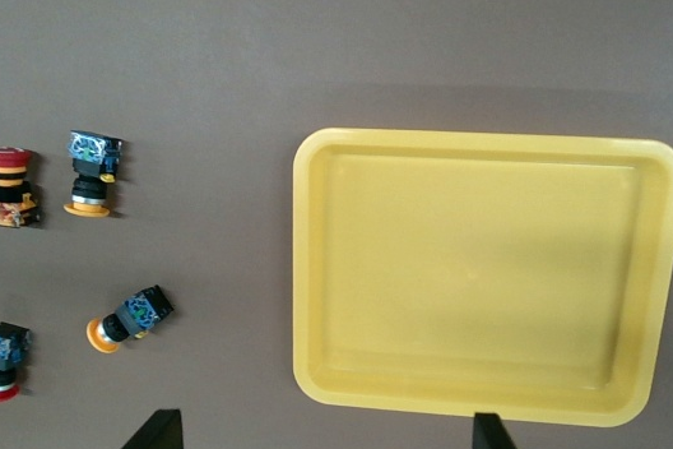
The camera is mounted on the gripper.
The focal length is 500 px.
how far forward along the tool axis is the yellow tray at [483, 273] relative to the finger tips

Approx. 0.304 metres.

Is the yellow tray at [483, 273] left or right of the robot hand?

Right.

